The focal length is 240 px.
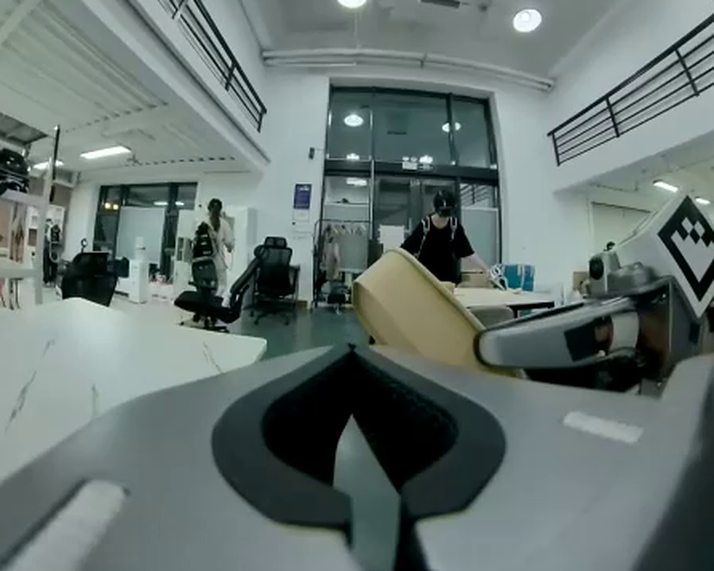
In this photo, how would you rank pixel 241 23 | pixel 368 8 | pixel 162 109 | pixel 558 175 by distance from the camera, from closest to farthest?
pixel 162 109
pixel 241 23
pixel 368 8
pixel 558 175

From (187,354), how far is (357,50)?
197.31 inches

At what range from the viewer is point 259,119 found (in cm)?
346.5

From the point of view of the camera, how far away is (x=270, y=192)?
3.778m

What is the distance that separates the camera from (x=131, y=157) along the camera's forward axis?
8.064 ft

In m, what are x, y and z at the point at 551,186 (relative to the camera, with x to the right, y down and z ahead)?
(4.060, -1.825, 3.931)

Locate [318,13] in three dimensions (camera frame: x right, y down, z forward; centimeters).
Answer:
(-66.3, -475.1, 257.7)

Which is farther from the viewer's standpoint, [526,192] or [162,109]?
[526,192]

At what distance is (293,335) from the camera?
271.3 cm

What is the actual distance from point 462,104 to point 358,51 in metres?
2.475

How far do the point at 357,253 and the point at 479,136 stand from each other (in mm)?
3583

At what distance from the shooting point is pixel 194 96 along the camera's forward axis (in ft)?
5.220

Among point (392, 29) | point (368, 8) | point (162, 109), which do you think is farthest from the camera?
point (392, 29)

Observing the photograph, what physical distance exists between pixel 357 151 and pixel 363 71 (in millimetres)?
1668

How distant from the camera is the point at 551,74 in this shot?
3.173 metres

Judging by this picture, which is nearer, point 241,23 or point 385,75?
point 241,23

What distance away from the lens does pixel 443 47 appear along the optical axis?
10.324 ft

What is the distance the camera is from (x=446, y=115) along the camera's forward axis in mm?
4003

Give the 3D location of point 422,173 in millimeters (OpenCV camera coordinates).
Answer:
(1244, -2034, 4071)

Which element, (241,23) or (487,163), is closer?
(241,23)

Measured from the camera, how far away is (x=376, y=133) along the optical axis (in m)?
3.983

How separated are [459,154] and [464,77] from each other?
5.551 feet

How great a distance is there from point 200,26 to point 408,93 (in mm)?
3968
